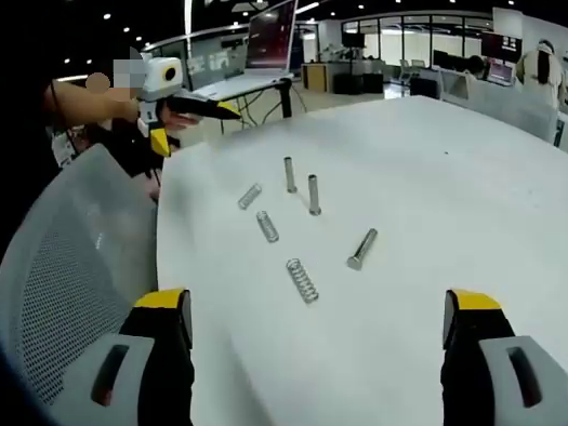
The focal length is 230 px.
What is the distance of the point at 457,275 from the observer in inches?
7.58

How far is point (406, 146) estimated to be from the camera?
0.453 meters

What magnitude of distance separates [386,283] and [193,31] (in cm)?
629.4

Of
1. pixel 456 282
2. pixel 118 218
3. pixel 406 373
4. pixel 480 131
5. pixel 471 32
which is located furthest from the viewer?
pixel 471 32

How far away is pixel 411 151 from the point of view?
0.432 meters

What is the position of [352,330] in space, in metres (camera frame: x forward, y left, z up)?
(0.181, -0.058, -0.107)

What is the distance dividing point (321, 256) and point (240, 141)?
46.5 centimetres

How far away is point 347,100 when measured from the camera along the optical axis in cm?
402.5

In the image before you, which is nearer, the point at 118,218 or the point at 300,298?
the point at 300,298

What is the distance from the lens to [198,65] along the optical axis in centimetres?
444.4

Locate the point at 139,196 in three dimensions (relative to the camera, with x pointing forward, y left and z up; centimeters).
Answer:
(36.6, 27.1, 2.5)

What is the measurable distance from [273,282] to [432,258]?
18.1 centimetres

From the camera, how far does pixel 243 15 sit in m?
3.941

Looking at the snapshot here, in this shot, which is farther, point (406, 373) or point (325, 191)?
point (325, 191)

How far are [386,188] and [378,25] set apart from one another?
21.192 ft

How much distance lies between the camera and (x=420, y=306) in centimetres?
18.0

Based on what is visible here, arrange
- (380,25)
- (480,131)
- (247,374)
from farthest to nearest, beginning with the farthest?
(380,25) > (480,131) > (247,374)

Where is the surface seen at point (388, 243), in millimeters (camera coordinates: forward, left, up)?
(252, -124, -39)

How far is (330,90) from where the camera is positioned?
14.653 feet

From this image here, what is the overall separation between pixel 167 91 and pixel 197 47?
5802mm

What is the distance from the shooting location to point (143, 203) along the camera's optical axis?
0.368 metres

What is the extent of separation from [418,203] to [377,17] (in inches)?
259.86
